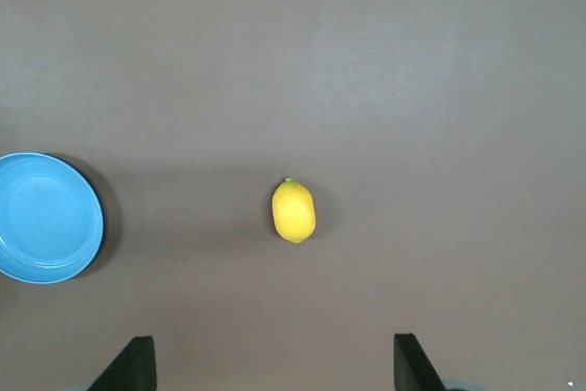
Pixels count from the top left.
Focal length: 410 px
Which way is the lemon from the fingertips, left or right, and how far? -> 3 millimetres to the right
How far in front of the end effector tip, along its axis, is the lemon? -> 385 millimetres
